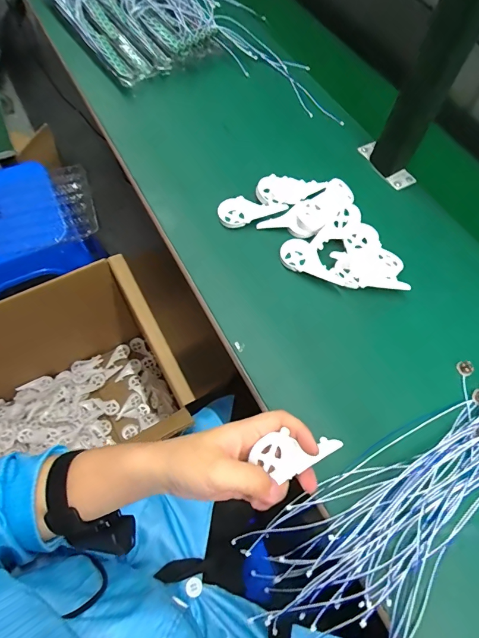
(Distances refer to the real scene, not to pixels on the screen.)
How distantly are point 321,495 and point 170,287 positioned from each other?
50.3 centimetres

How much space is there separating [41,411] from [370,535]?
3.265 feet

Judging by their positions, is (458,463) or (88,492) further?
(458,463)

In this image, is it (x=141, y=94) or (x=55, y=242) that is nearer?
(x=141, y=94)

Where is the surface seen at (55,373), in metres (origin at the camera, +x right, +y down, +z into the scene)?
(-0.547, 0.162, 1.115)

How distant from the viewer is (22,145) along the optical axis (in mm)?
1063

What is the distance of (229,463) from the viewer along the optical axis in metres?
0.298

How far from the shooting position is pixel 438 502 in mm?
383

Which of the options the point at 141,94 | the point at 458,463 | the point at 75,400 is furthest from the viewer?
the point at 75,400

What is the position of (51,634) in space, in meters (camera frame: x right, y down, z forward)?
(-0.128, 0.214, 0.255)

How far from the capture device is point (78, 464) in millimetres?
351

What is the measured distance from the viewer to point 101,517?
1.197 ft

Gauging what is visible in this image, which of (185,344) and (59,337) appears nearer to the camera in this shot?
(185,344)

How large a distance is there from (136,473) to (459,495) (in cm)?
32.7

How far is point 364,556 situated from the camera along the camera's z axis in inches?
14.09

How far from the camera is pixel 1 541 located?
334mm

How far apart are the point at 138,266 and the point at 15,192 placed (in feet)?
1.218

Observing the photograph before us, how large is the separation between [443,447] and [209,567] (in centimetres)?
31.6

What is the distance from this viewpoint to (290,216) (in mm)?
526

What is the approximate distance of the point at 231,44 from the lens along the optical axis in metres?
0.684

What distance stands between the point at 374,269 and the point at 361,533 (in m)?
0.306

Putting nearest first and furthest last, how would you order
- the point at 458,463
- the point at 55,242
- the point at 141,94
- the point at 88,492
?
the point at 88,492 → the point at 458,463 → the point at 141,94 → the point at 55,242

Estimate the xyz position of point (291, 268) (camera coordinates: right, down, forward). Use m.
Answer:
(0.070, -0.069, 0.506)
